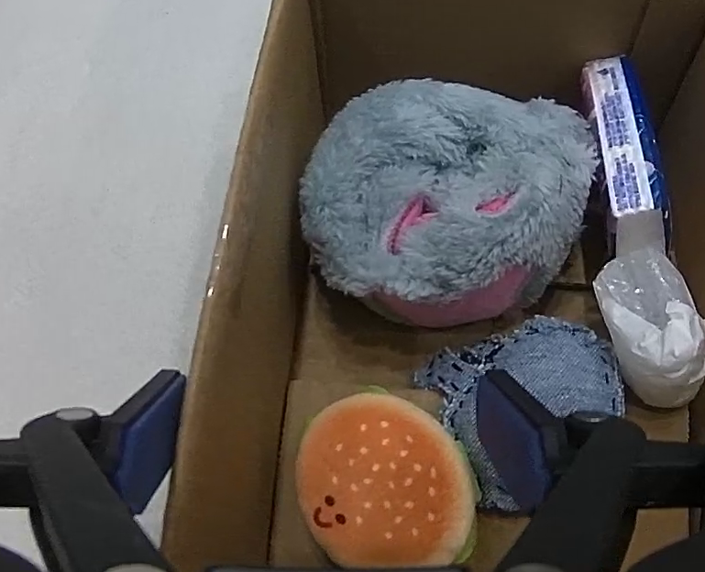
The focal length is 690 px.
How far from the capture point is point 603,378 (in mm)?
206

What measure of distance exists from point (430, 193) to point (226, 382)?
8.5 cm

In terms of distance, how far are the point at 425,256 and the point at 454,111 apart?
4.6 centimetres

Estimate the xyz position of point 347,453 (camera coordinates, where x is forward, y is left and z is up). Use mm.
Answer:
(192, 1, -48)

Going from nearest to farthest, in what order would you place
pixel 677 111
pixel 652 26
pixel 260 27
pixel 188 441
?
pixel 188 441
pixel 652 26
pixel 677 111
pixel 260 27

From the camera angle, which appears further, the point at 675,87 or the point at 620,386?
the point at 675,87

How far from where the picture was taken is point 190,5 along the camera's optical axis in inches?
13.82

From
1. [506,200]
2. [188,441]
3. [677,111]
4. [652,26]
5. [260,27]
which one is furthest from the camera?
[260,27]

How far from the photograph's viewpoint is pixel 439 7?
223 mm

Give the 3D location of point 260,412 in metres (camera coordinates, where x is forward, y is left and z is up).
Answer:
(0.193, 0.026, -0.036)

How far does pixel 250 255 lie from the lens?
6.79 inches

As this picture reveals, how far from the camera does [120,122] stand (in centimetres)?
31.2

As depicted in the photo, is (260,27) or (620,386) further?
(260,27)

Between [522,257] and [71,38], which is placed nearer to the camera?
[522,257]

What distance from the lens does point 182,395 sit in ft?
0.450

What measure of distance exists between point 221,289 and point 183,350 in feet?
0.365

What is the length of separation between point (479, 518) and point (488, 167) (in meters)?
0.110

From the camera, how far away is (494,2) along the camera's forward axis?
0.717 ft

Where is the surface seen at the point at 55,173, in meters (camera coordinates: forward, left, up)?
(0.300, 0.141, 0.051)

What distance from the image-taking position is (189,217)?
0.924 ft

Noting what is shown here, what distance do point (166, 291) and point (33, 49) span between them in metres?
0.194

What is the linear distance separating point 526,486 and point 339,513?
0.285 feet

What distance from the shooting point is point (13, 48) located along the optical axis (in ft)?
1.153
